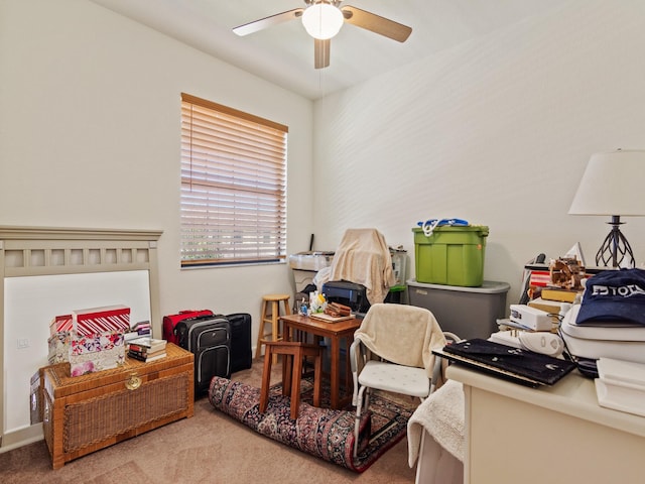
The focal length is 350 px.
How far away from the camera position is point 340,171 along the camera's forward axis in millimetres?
3951

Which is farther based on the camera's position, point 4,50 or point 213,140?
point 213,140

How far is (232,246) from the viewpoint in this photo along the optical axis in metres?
3.48

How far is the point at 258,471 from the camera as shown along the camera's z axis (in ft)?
6.13

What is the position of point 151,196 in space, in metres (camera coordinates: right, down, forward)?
(-1.40, -0.38, 2.87)

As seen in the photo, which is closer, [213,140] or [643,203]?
[643,203]

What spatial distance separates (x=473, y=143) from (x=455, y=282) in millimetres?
1216

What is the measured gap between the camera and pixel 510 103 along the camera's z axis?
2742mm

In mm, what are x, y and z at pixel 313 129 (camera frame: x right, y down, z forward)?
(-104, -1361, 4250)

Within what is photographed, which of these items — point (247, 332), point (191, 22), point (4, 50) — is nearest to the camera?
point (4, 50)

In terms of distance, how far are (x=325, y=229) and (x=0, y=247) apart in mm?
2824

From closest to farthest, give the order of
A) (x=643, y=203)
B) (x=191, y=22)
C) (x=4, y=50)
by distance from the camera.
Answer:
(x=643, y=203) < (x=4, y=50) < (x=191, y=22)

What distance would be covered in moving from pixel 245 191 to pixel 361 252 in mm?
1406

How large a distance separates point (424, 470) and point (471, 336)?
1.54 meters

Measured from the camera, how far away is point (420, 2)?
2.42 metres

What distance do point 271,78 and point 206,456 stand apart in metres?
3.36

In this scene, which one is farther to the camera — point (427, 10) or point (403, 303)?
point (403, 303)

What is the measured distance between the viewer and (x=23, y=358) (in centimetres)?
220

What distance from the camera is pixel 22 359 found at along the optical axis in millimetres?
2193

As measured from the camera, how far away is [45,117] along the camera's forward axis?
91.7 inches

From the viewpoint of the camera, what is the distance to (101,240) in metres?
2.55

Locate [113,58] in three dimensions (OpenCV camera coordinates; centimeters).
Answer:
(-156, -137, 262)

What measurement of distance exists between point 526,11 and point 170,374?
3590 millimetres
